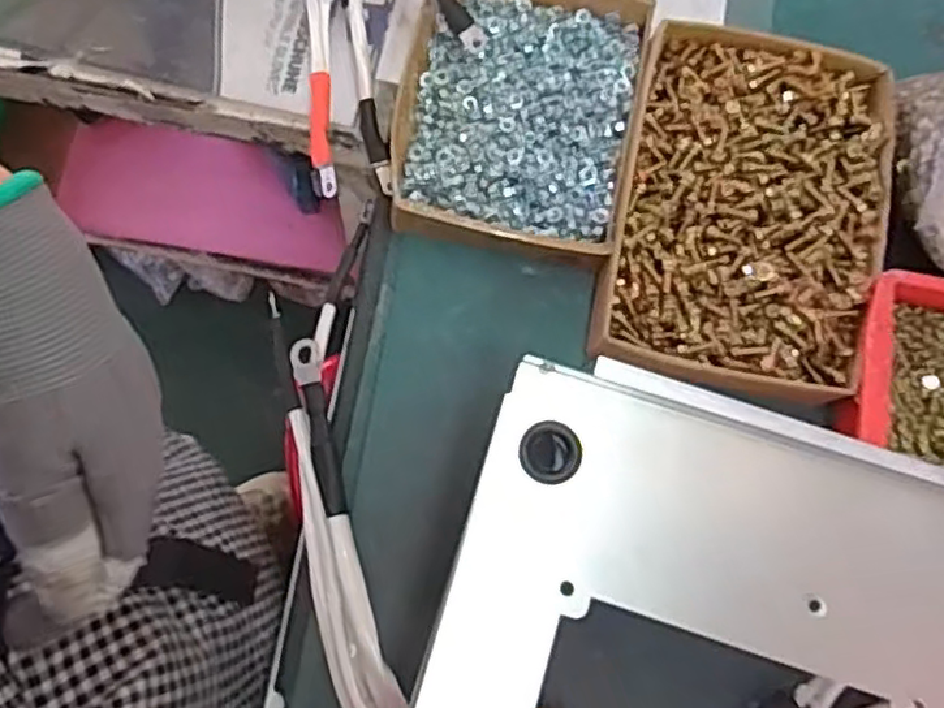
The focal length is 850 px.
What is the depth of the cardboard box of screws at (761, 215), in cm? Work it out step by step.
Opposite edges: (792, 38), (715, 388)
Actual size ≈ 21.6 cm
Apparent size = √((792 − 715)² + (388 − 38)²) = 358 px
Depth = focal length × actual size ÷ apparent size = 850 × 21.6 ÷ 358 = 51.3 cm
